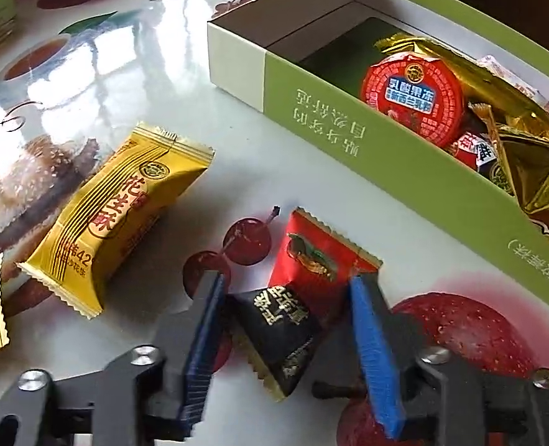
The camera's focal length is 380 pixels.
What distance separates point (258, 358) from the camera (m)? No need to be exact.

It's 0.11 meters away.

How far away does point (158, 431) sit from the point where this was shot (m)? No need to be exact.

Roughly 0.07 meters from the viewpoint.

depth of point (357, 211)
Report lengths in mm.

Roughly 152 millimeters from the viewpoint.

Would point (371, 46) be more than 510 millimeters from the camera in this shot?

no

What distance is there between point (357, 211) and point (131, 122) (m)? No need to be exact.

Around 0.11 meters, point to point.

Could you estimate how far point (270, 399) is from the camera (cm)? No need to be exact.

11 centimeters or so.

